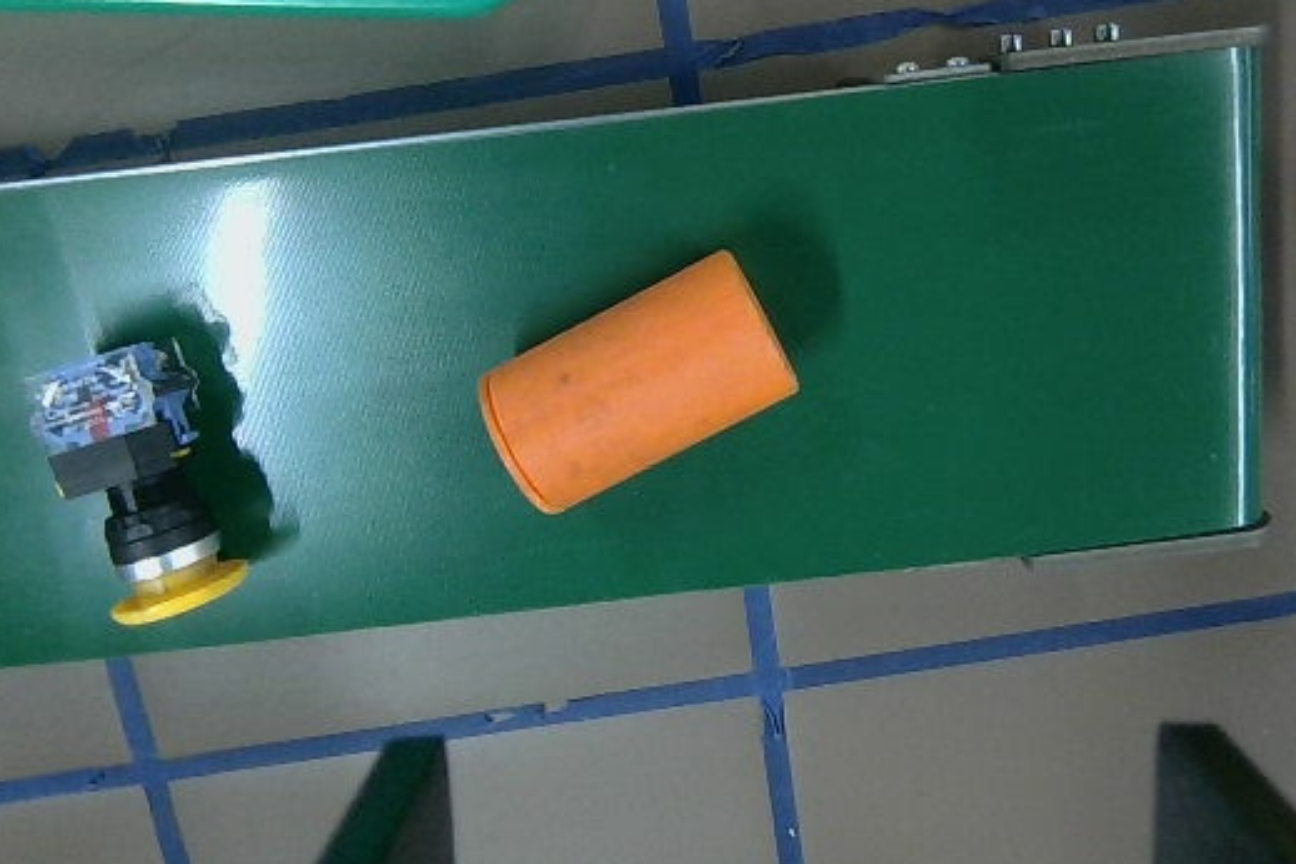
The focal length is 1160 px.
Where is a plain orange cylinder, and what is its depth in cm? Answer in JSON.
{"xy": [685, 360], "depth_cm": 32.4}
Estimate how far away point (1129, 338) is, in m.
0.350
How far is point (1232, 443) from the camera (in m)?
0.358
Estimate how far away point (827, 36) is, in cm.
39.7
